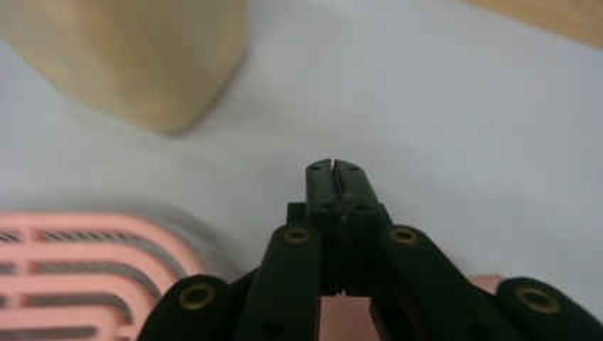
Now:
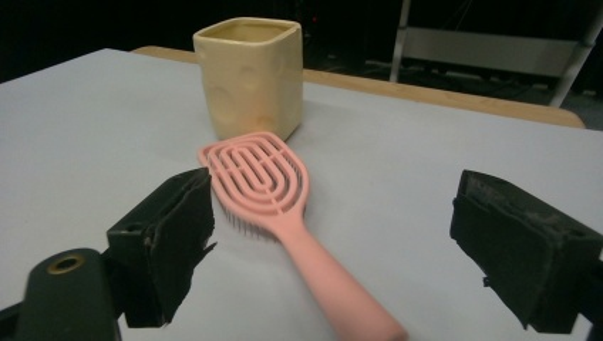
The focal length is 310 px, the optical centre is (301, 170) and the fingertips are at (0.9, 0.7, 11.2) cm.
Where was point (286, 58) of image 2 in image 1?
out of view
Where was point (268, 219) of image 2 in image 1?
out of view
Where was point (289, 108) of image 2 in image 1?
[208, 33]
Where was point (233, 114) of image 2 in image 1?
[62, 62]
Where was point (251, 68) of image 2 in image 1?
out of view
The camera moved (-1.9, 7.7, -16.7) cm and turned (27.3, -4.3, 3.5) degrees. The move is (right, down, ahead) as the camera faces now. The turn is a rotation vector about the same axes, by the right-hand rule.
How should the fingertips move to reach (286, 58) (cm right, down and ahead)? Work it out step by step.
In image 1: out of view, so can't triangulate
Depth by eye: about 28.0 cm
Right of the camera = (x - centre x) * depth / focal length = (286 - 301) * 28.0 / 310 = -1.4 cm
Down from the camera = (y - centre y) * depth / focal length = (58 - 170) * 28.0 / 310 = -10.1 cm
From the fingertips = (right, down, depth) - fingertips = (-1.4, -10.1, 28.0) - (0.9, 0.7, 11.2) = (-2.3, -10.8, 16.8) cm
Between the fingers? no
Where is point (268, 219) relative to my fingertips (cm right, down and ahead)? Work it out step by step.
In image 1: out of view, so can't triangulate
Depth by eye: about 21.6 cm
Right of the camera = (x - centre x) * depth / focal length = (268 - 301) * 21.6 / 310 = -2.3 cm
Down from the camera = (y - centre y) * depth / focal length = (219 - 170) * 21.6 / 310 = 3.4 cm
From the fingertips = (right, down, depth) - fingertips = (-2.3, 3.4, 21.6) - (0.9, 0.7, 11.2) = (-3.2, 2.7, 10.4) cm
Between the fingers? no
